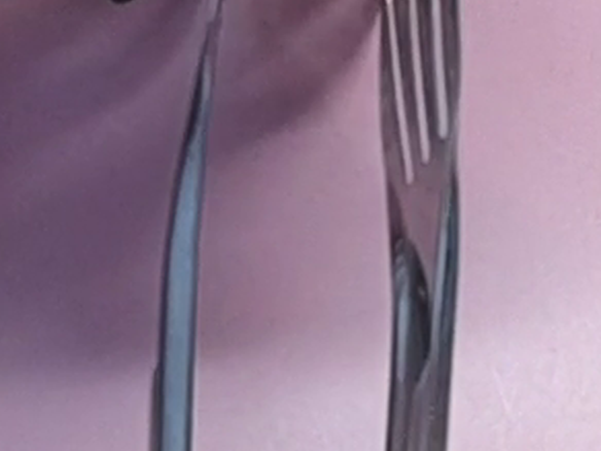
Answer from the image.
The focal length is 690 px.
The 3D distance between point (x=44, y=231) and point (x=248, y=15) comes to 6.3 cm.
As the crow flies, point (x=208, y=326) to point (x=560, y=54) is 9.6 cm.
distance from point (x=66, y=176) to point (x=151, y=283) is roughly 2.9 cm
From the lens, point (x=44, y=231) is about 14.2 cm away.
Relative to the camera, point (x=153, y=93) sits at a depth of 13.8 cm.
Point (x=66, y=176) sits 14.0 cm from the camera.
